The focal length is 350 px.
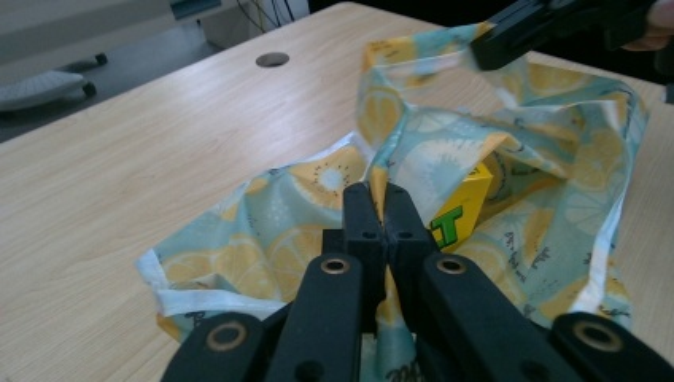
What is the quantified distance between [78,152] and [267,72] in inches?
9.64

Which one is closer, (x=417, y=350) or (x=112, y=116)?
(x=417, y=350)

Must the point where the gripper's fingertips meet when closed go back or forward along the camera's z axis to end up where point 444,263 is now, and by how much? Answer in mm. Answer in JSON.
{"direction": "back", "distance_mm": 40}

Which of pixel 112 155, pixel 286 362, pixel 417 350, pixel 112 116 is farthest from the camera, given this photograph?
pixel 112 116

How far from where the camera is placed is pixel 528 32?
0.637 ft

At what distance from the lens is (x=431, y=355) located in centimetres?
6.8

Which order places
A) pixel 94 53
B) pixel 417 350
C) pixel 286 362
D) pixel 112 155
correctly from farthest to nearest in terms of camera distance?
pixel 94 53
pixel 112 155
pixel 417 350
pixel 286 362

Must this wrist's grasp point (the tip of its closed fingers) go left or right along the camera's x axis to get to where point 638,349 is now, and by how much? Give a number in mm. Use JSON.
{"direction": "right", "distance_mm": 36}

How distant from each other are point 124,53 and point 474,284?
2.25 m

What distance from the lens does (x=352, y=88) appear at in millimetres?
437

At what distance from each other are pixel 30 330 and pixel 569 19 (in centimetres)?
39.4

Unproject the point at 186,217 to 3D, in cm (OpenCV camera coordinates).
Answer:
(-13.2, 2.3, 30.1)

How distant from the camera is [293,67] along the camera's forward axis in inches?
19.01

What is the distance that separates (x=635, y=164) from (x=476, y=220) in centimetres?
23.0

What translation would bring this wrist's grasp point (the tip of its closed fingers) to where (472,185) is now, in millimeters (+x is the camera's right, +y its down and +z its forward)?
(60, -10, 65)

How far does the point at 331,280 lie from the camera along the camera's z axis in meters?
0.07

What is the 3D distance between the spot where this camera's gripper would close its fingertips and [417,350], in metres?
0.05

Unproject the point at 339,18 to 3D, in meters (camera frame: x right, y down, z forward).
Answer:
(0.003, -0.302, 0.600)

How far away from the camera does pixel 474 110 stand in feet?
1.28

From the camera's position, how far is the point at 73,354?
0.22m

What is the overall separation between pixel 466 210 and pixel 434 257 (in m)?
0.12

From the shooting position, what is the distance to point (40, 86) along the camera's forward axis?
145.5 cm

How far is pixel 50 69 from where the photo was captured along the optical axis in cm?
113.5

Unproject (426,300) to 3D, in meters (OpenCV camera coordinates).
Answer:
(0.018, 0.022, 0.070)

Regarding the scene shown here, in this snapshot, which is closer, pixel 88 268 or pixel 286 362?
pixel 286 362

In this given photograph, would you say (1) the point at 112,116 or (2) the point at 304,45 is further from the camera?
(2) the point at 304,45

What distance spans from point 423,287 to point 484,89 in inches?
16.16
